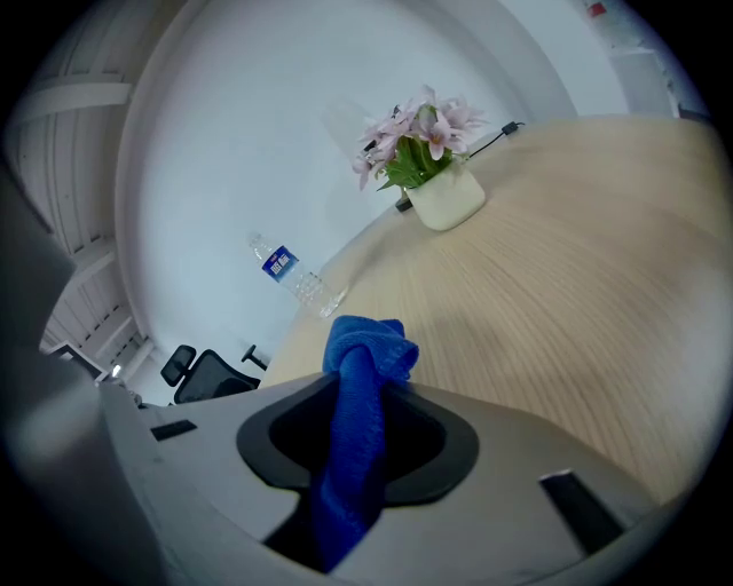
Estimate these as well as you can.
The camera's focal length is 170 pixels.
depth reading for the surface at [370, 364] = 9.5 cm
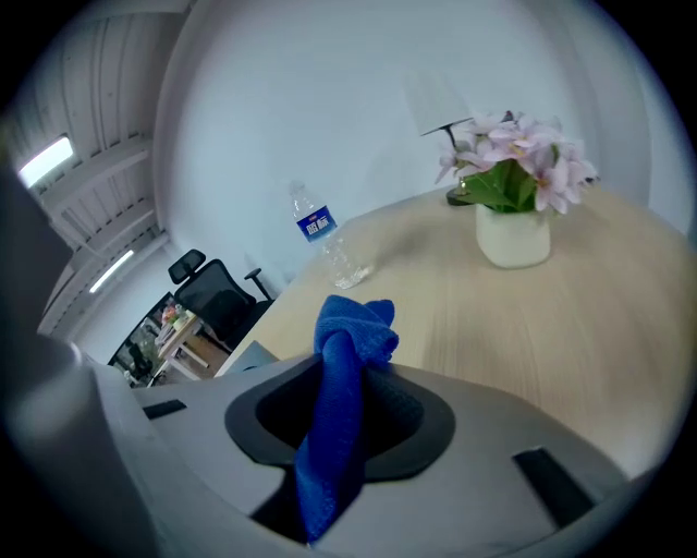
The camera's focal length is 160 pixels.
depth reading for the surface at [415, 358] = 16.3 cm
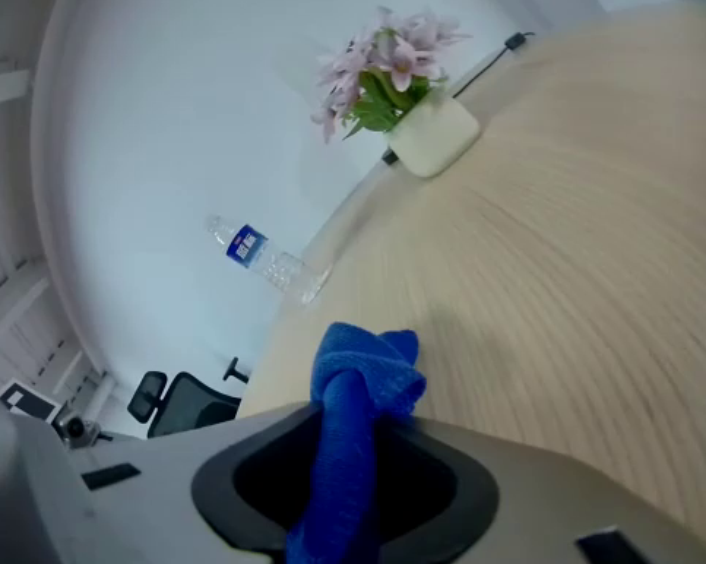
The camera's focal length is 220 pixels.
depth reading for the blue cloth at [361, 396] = 8.9 cm
